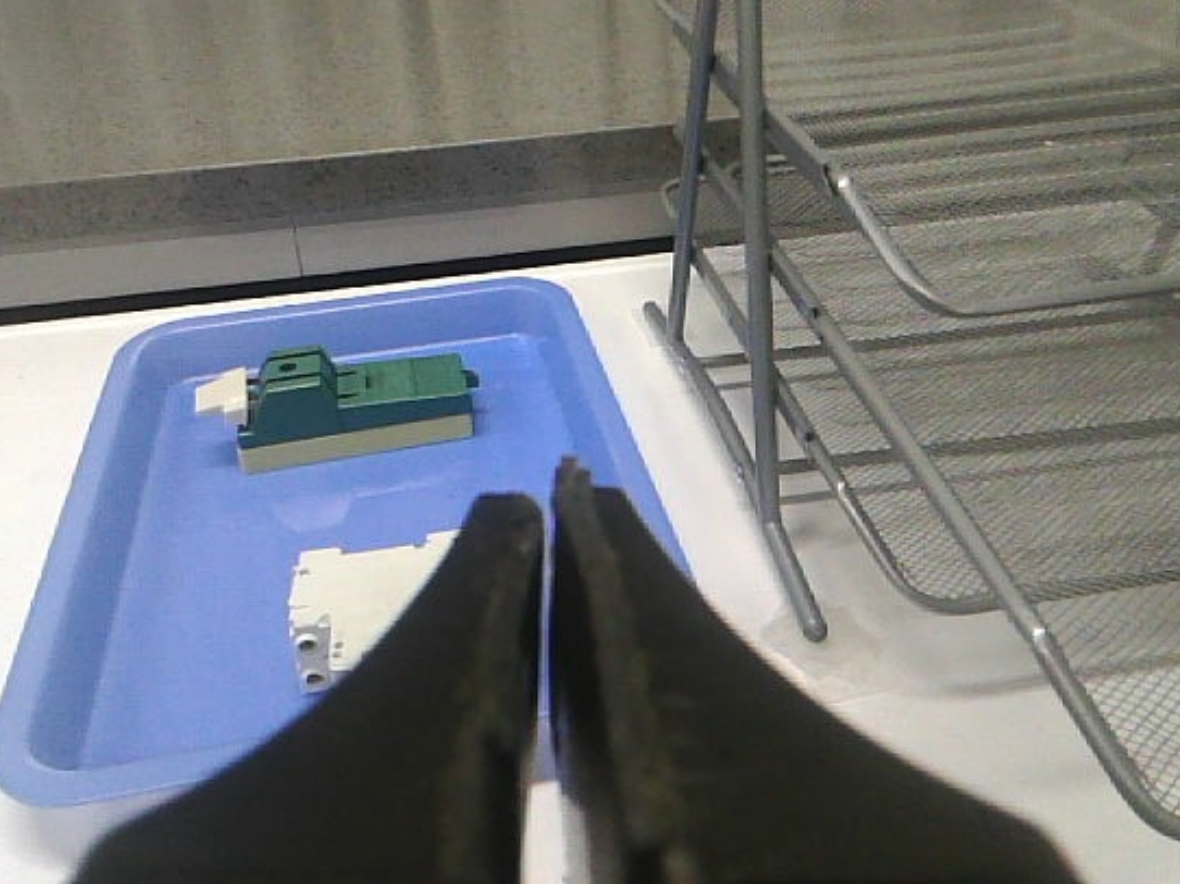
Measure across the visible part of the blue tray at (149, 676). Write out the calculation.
Physical span ≈ 29.0 cm
Opposite edges: (26, 621), (600, 363)
Span in the image = sqrt((600 - 26)^2 + (621 - 363)^2) = 629 px
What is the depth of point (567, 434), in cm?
55.8
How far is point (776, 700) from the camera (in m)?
0.076
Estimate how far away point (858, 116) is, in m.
0.521
